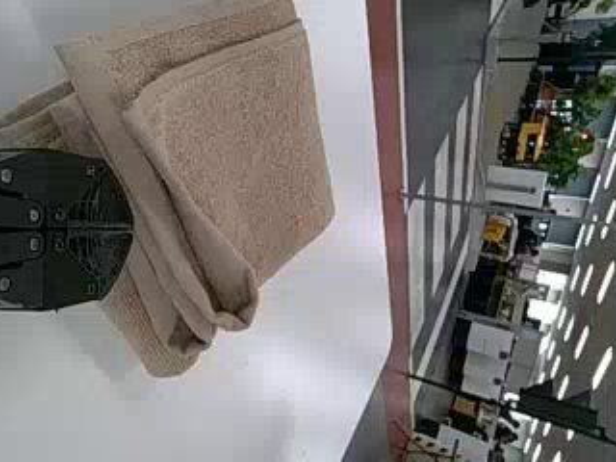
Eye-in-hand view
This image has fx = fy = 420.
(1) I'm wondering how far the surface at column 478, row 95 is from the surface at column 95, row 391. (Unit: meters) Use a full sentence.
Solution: Measured point to point, the surface at column 95, row 391 and the surface at column 478, row 95 are 6.473 meters apart.
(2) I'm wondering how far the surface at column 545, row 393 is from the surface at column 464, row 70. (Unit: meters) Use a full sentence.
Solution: Measured point to point, the surface at column 464, row 70 and the surface at column 545, row 393 are 3.620 meters apart.
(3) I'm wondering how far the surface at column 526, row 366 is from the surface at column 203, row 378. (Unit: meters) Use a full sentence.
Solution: Measured point to point, the surface at column 203, row 378 and the surface at column 526, row 366 are 9.168 meters apart.
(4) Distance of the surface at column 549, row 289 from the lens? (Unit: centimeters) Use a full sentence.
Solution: The surface at column 549, row 289 lies at roughly 845.3 centimeters from the camera.
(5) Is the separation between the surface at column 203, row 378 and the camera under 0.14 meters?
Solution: no
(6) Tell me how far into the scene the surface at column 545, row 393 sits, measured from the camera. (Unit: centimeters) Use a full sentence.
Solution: From the viewpoint of this photo, the surface at column 545, row 393 is 446.4 centimeters away.
